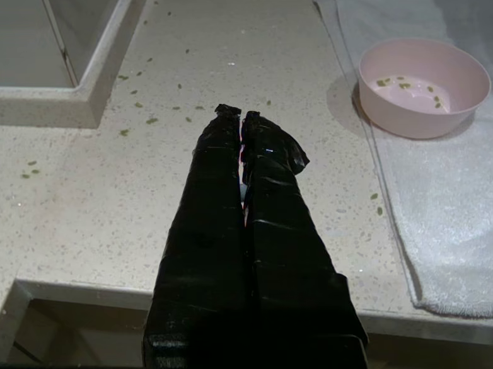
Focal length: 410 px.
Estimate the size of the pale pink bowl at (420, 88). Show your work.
Actual span ≈ 12.1 cm
Endpoints: (359, 88), (490, 88)
Span in the image = 490 − 359 = 131 px
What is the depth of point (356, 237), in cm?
34.5
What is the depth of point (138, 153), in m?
0.42
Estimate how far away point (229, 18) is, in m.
0.58
